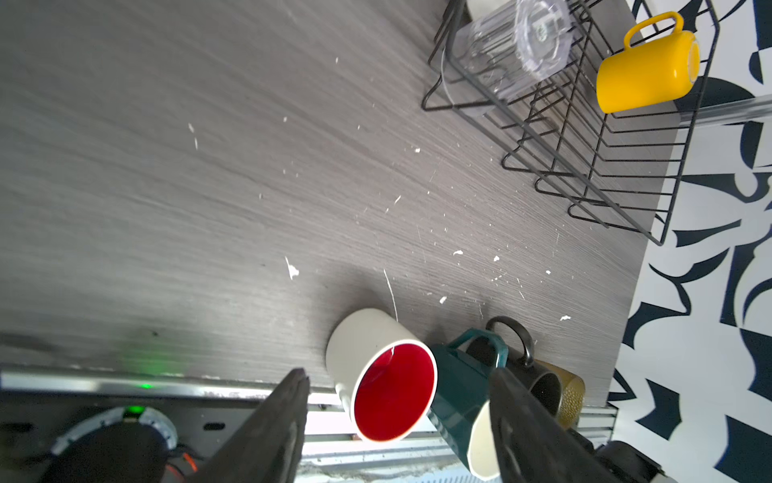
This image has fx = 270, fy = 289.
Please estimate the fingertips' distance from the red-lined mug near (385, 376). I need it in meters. 0.21
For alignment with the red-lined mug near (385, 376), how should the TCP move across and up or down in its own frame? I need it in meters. left 0.01, then down 0.17
